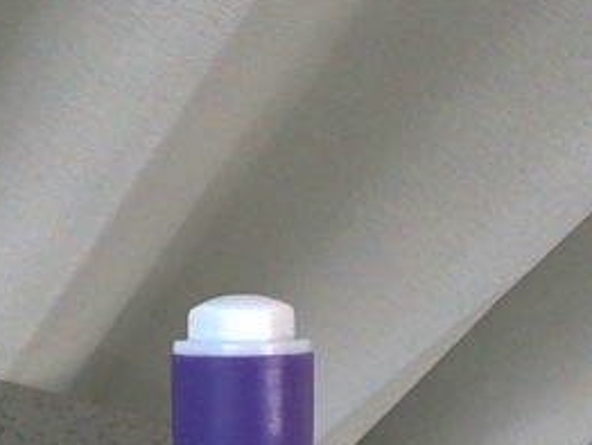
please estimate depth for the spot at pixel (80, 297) ~34.4cm
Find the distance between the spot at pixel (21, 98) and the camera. ~29.5cm
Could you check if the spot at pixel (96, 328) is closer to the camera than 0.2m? no
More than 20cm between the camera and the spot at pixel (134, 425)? yes
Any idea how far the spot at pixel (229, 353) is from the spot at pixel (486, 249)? ~30.0cm
